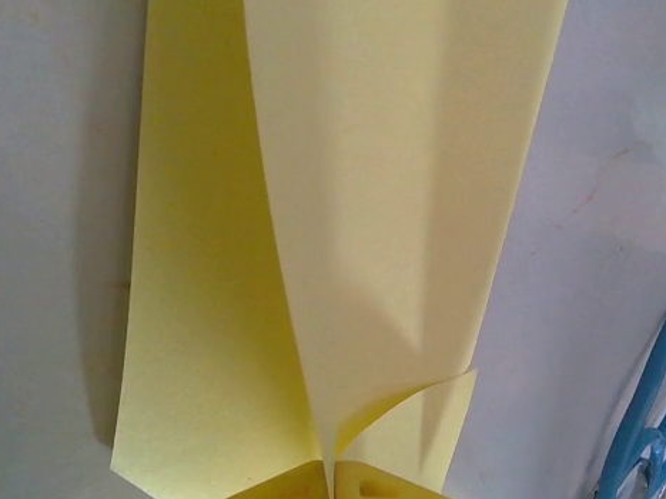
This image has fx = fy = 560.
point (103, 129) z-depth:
7 cm.
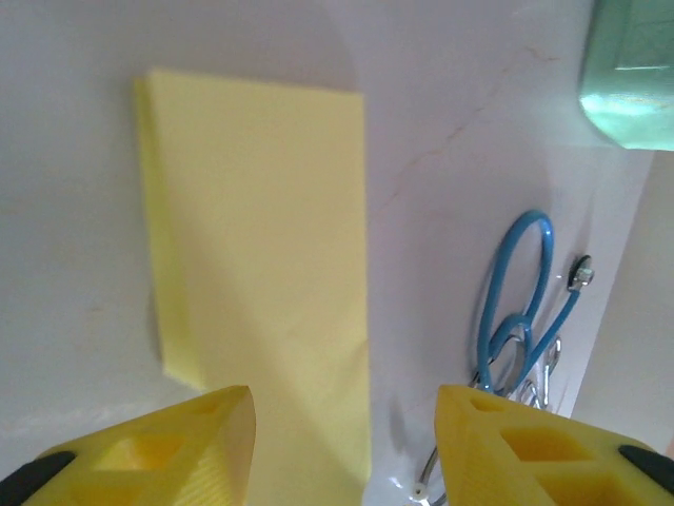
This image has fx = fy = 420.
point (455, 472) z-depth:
8 cm.
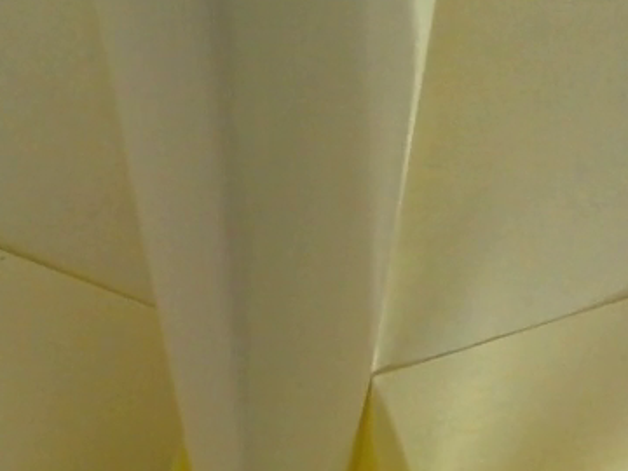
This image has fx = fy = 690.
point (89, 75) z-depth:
7 cm.
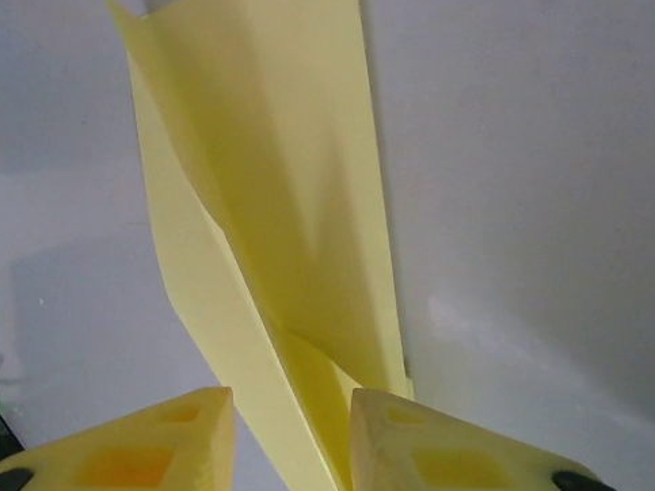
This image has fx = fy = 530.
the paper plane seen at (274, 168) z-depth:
14 cm.
